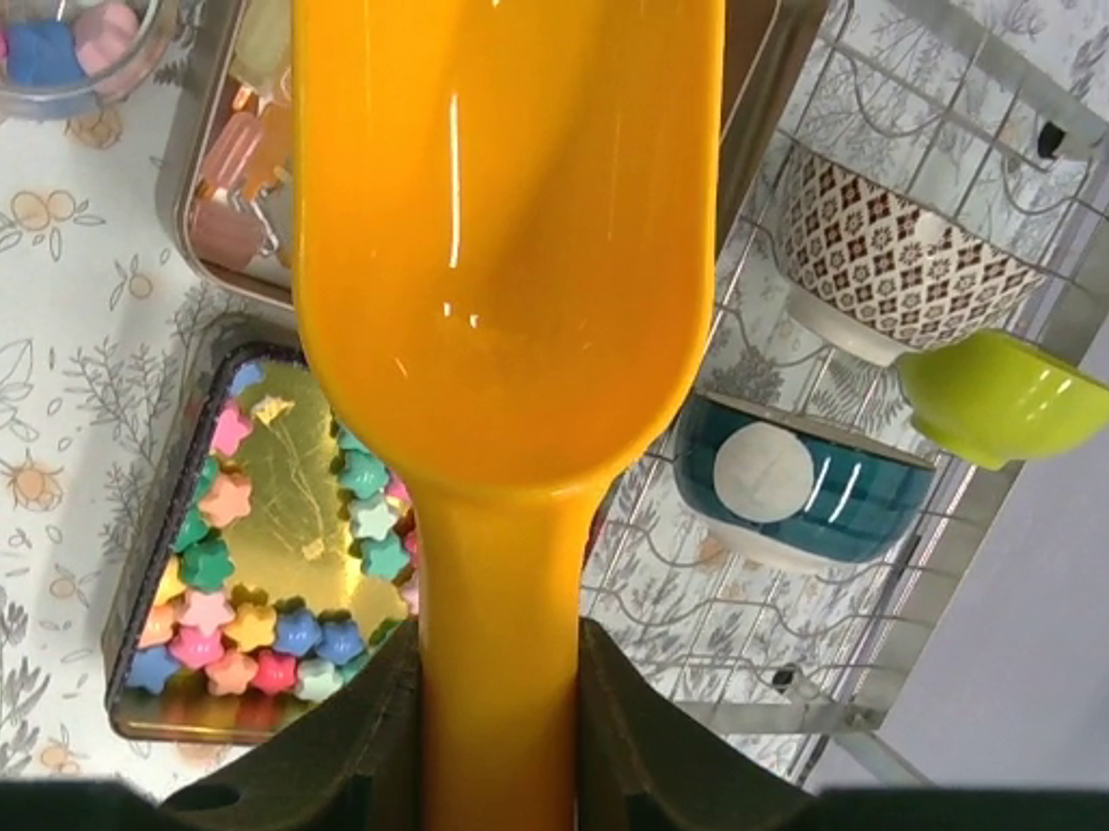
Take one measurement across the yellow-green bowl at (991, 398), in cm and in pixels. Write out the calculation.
True span ≈ 6.5 cm
Edges: (972, 460), (1032, 346)
Span in pixels = √((1032 - 972)² + (460 - 346)²) = 129 px
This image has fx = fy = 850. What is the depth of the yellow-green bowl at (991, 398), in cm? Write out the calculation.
Distance = focal length × true span / span in pixels = 850 × 6.5 / 129 = 42.8 cm
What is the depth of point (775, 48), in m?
0.323
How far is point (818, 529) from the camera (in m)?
0.350
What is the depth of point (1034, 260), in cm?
53.5
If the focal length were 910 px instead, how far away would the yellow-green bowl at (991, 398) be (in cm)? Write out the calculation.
Distance = focal length × true span / span in pixels = 910 × 6.5 / 129 = 45.9 cm
